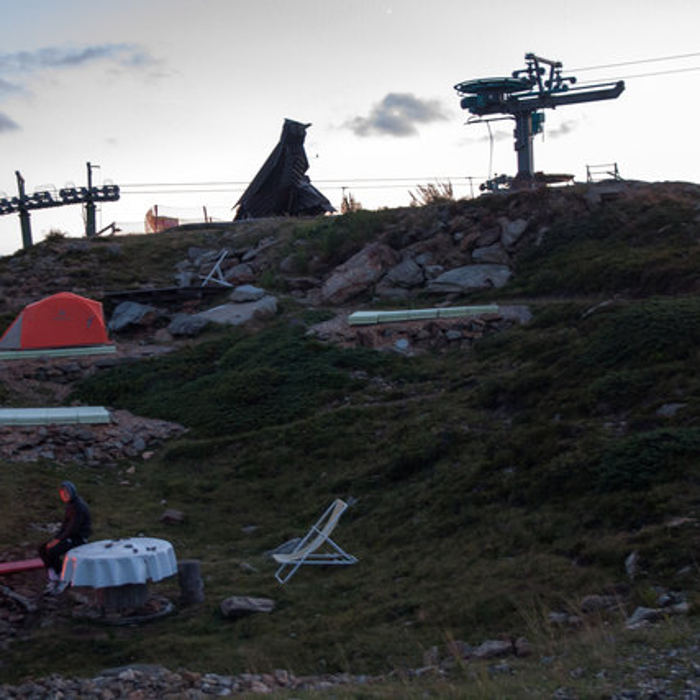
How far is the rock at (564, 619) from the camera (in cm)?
657.2
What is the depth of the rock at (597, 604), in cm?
676.2
